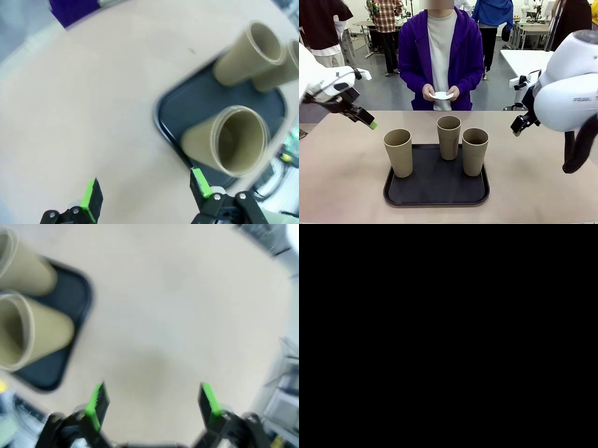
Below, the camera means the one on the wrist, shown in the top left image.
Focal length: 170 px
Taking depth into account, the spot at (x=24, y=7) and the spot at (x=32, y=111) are 1937 millimeters apart.
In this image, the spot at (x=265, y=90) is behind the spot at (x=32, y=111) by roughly 48 millimeters.
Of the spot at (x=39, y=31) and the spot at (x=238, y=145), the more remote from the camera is the spot at (x=39, y=31).
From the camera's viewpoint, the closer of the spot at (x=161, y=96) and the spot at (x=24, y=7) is the spot at (x=161, y=96).
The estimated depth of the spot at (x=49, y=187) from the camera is 295 millimeters.
